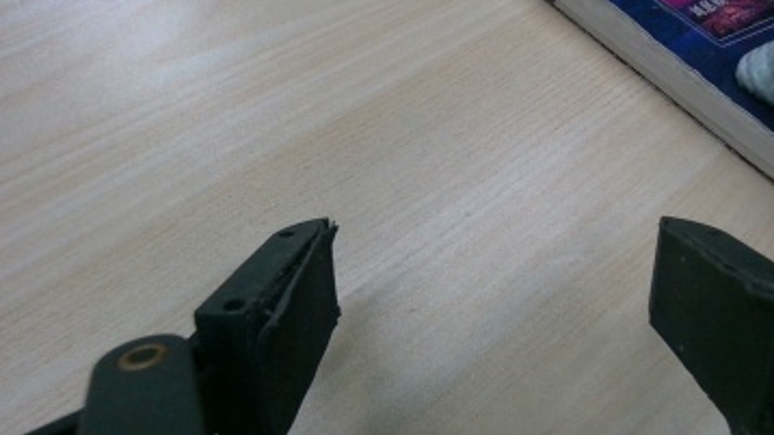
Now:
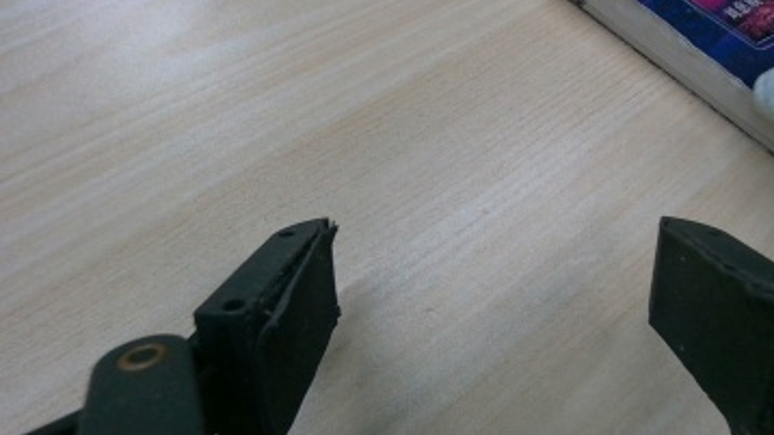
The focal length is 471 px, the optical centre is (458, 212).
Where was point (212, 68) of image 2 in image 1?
[200, 75]
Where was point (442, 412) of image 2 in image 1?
[424, 410]
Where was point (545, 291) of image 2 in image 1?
[526, 290]
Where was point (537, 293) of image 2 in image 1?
[518, 292]
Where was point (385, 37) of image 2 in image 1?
[370, 44]
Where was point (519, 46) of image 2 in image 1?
[502, 52]
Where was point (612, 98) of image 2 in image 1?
[592, 102]
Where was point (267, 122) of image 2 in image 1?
[253, 128]
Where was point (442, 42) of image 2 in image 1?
[425, 48]
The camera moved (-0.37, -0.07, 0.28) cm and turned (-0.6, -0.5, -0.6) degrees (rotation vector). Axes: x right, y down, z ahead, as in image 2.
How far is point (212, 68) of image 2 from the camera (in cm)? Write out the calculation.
Same point in image 1: (200, 75)
Lens distortion: small
Without the rotation = (200, 75) rotated by (0.6, 0.5, 0.6) degrees = (206, 68)
Disparity in x = 206 − 212 = -6 px, too small to triangulate
Estimated depth ≈ 14.3 cm
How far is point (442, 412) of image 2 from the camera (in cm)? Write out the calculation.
Same point in image 1: (424, 410)
Lens distortion: small
Without the rotation = (424, 410) rotated by (0.6, 0.5, 0.6) degrees = (426, 404)
Disparity in x = 426 − 442 = -16 px
Pixels from centre = 426 − 458 = -32 px
Depth = (focal length × move right − pixels from centre × move ahead) ÷ disparity = (471 × (-0.37) − (-32) × 0.28) ÷ (-16) = (-174.27 − (-8.96)) ÷ (-16) = -165.31 ÷ (-16) = 10.3 cm
